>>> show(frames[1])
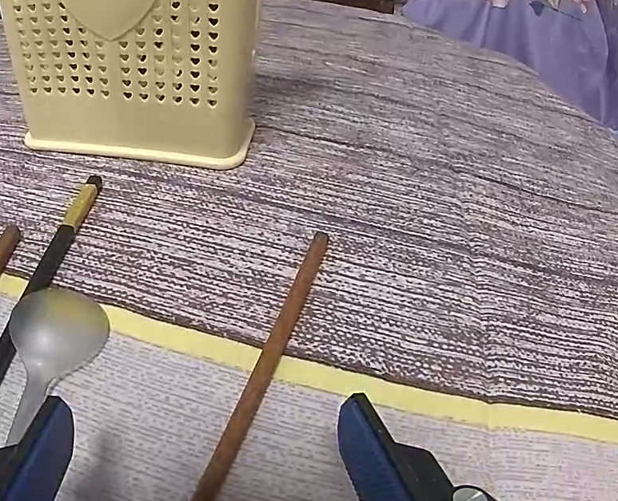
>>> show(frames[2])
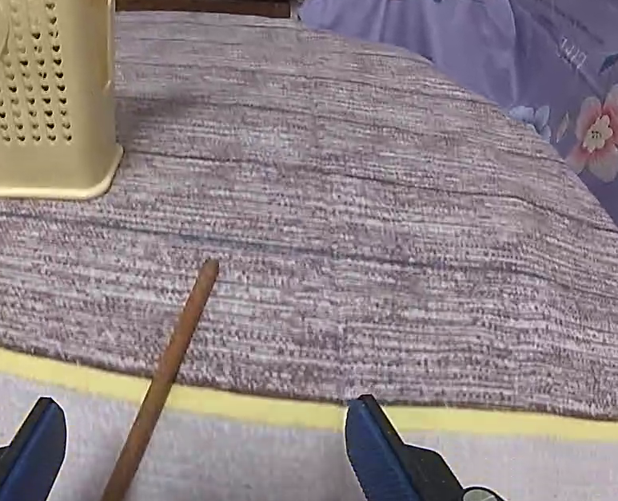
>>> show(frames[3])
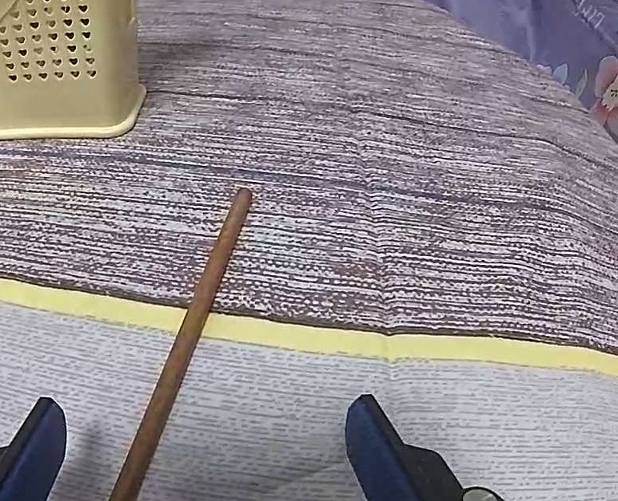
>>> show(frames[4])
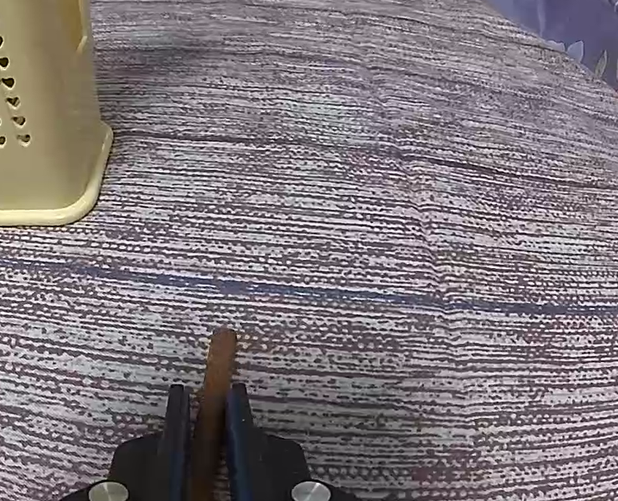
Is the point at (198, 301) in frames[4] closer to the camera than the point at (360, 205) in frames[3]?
yes
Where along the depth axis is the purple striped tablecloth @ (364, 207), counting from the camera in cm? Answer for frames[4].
18.5
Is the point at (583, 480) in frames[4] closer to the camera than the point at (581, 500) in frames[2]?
yes
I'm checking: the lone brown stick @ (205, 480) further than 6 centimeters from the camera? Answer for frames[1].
yes
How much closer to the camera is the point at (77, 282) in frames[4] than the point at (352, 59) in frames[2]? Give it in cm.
33.4
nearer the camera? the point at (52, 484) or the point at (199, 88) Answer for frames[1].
point at (52, 484)
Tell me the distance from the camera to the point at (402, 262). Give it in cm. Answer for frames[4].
16.9
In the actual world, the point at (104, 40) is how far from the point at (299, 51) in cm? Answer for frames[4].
11.6
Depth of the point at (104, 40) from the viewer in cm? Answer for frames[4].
25.7
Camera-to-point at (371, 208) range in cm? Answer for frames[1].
24.8
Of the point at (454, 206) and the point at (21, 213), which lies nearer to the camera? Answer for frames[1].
point at (21, 213)
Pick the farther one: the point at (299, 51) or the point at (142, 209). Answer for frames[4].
point at (299, 51)
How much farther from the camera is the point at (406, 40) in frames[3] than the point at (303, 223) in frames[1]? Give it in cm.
16.8
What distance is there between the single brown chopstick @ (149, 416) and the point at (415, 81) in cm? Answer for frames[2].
40.2
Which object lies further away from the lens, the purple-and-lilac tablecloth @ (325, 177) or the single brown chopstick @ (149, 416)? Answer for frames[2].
purple-and-lilac tablecloth
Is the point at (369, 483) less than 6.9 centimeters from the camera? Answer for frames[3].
no
